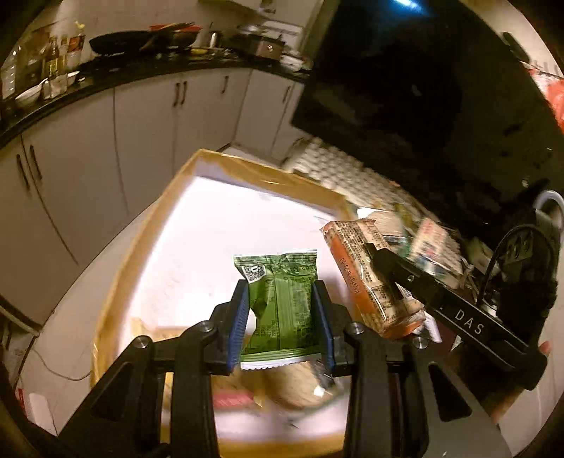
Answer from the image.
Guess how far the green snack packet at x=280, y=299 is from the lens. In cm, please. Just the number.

11.5

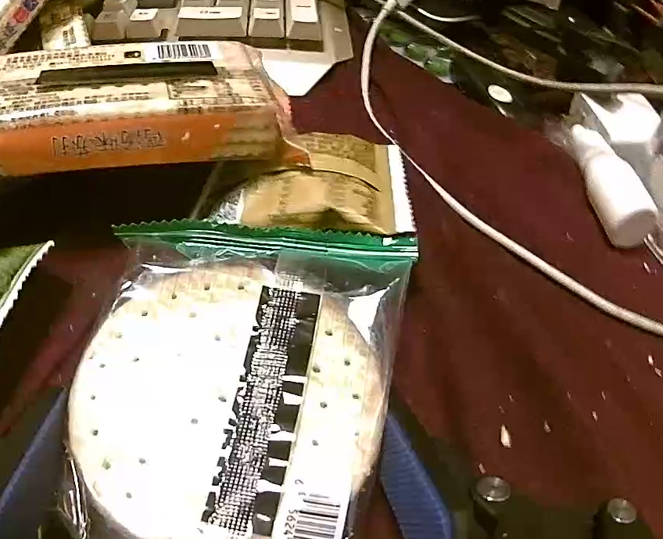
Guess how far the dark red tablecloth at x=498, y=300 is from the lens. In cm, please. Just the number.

15.2

